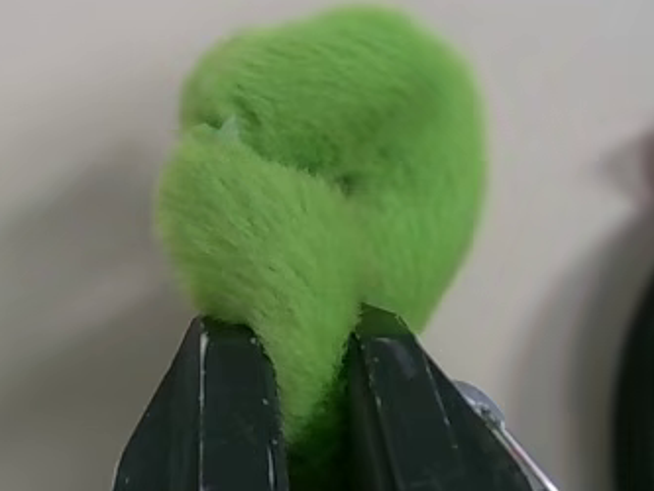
Along the viewing direction, how far away is the surface at [421, 448]? (Unit: centimeters) Digits only. 6.9
the depth at the surface at [325, 340]? (Unit: centimeters) Digits only. 8.0
how far away is the surface at [152, 427] from the surface at [325, 340]
(Unit: centimeters) Digits only. 2.0
